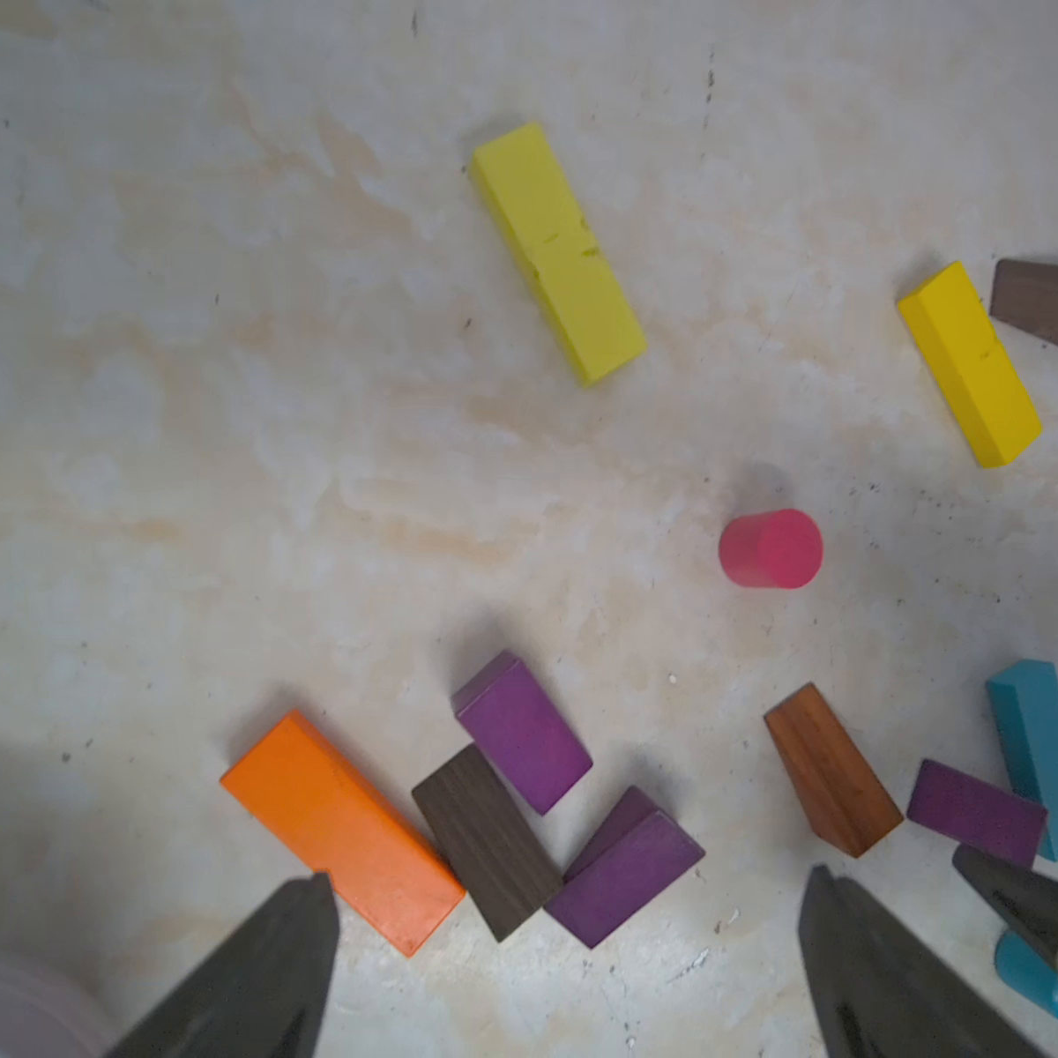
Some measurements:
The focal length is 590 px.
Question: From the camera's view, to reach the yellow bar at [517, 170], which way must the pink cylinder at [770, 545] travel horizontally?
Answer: Left.

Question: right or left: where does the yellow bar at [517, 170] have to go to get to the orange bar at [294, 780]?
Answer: Left.

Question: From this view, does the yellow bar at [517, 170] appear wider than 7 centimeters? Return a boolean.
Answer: False

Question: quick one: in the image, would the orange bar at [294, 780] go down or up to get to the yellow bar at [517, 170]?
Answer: Up.

